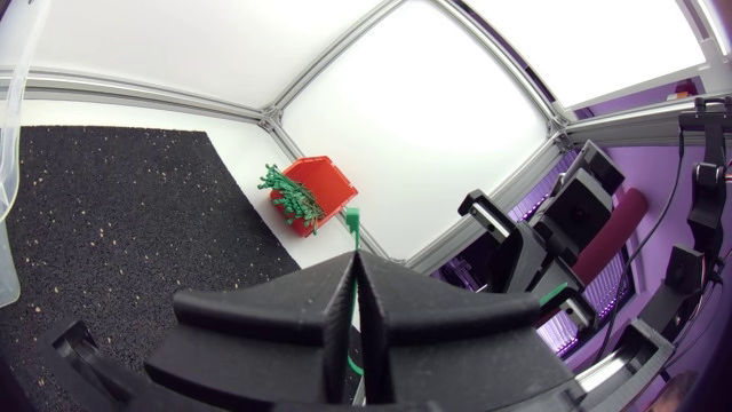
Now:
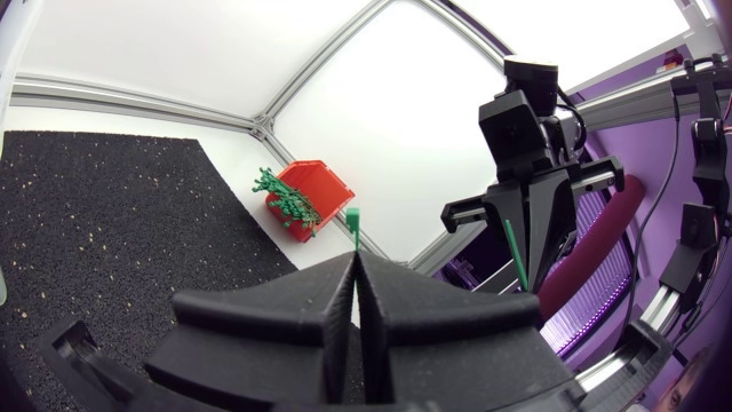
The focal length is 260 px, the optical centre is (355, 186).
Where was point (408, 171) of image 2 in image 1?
[413, 171]
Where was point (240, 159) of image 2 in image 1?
[247, 150]
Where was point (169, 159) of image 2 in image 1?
[178, 152]
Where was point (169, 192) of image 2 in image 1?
[177, 187]
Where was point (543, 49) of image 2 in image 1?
[556, 61]
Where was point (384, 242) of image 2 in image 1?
[384, 239]
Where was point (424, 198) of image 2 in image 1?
[426, 198]
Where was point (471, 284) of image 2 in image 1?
[468, 283]
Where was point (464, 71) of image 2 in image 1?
[476, 75]
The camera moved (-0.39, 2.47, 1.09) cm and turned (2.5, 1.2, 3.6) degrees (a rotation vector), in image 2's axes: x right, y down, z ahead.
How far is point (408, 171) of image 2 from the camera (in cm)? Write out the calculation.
Match in image 1: (413, 171)
Lens distortion: small
Without the rotation = (413, 171) rotated by (-2.5, -1.2, -3.6) degrees = (407, 179)
Shift in y = 179 - 171 = 8 px, too small to triangulate
Depth ≈ 79.5 cm
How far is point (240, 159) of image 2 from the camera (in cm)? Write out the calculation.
Match in image 1: (247, 150)
Lens distortion: too large to triangulate
Depth ≈ 63.9 cm
